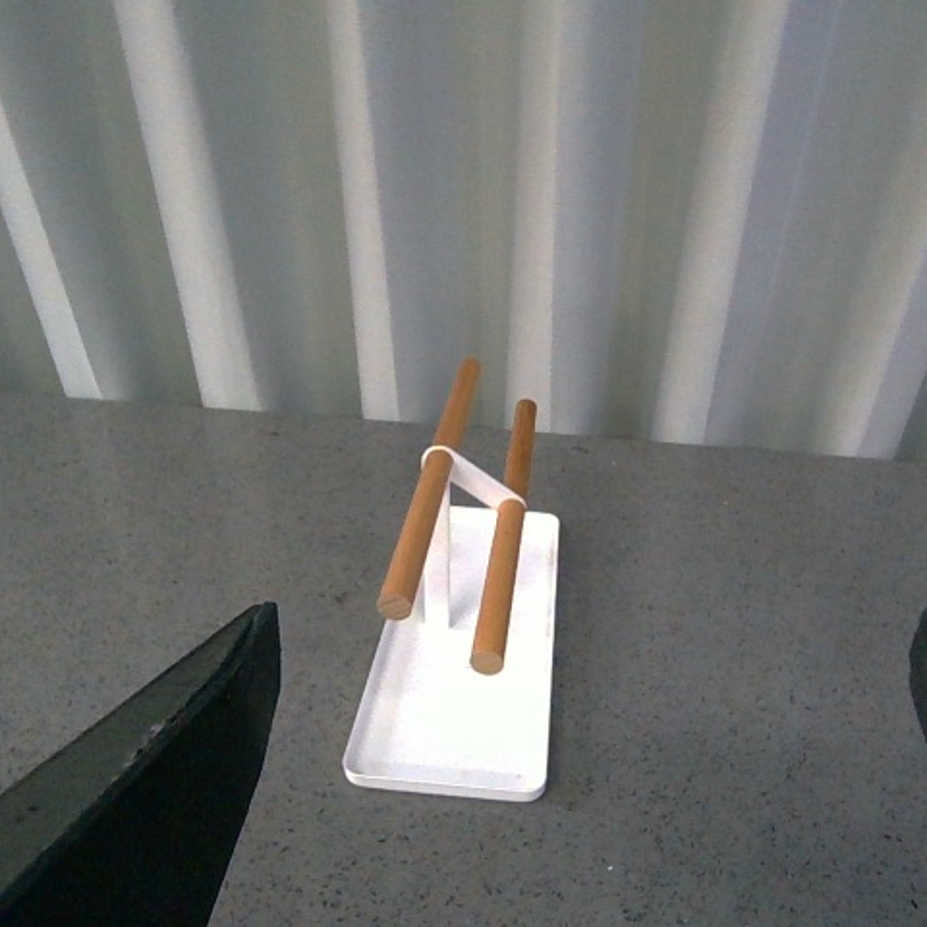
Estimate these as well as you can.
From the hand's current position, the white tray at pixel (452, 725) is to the left.
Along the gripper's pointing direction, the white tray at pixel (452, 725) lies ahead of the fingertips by 9 in.
